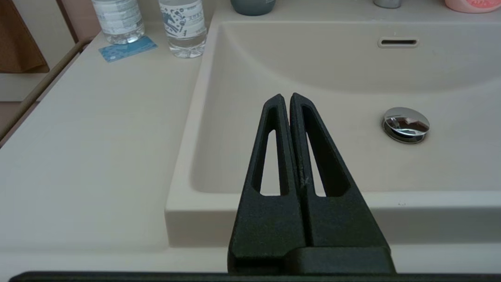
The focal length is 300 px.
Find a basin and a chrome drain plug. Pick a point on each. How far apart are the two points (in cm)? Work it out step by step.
Basin: at (329, 63), depth ≈ 49.4 cm
Chrome drain plug: at (406, 124), depth ≈ 45.0 cm
Gap in the image plane ≈ 14.5 cm
Depth gap = 49.4 - 45.0 = 4.4 cm
Distance = √(gap in the image plane² + depth gap²) = √(14.5² + 4.4²) = 15.2 cm
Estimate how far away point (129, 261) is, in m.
0.250
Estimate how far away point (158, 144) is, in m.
0.342
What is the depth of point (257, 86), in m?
0.479
